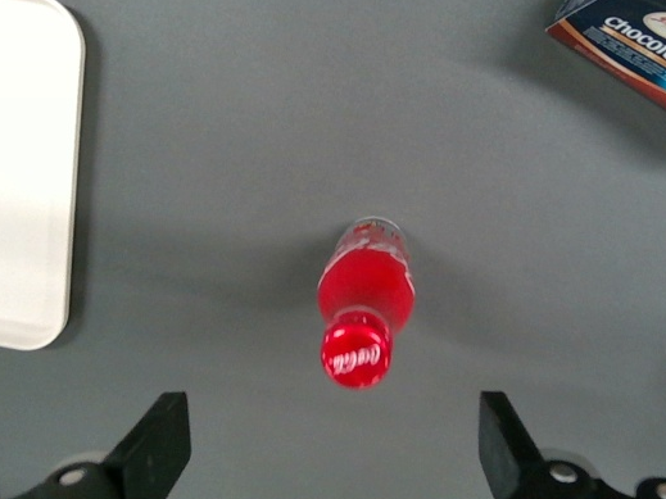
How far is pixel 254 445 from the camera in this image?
1.374 ft

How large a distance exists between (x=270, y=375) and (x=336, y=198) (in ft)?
0.502

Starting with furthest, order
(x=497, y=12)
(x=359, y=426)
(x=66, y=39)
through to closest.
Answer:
(x=359, y=426) → (x=66, y=39) → (x=497, y=12)

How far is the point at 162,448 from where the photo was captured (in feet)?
0.422

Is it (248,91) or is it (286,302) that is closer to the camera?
(248,91)

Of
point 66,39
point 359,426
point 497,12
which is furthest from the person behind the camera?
point 359,426

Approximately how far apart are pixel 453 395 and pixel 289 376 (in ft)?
0.433

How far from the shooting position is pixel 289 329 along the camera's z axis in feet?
1.289

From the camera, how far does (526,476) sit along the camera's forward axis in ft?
0.313

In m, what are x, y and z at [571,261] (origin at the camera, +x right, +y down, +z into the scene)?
(0.179, 0.009, 0.361)

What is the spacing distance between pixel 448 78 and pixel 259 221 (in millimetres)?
172

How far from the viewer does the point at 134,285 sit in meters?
0.396

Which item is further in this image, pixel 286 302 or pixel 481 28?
pixel 286 302

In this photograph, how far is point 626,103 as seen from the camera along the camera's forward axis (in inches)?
13.10

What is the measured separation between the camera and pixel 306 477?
422 mm

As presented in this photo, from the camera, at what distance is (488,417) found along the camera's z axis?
12.4 centimetres

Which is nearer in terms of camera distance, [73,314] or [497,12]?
[497,12]

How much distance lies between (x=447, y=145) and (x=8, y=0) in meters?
0.328

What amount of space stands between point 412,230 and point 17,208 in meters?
0.301

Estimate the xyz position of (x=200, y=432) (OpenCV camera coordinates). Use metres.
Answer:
(-0.109, 0.152, 0.421)

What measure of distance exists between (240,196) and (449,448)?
0.262 metres

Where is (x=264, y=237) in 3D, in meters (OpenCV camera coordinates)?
(-0.051, -0.009, 0.378)

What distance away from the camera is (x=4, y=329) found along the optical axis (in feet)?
1.347
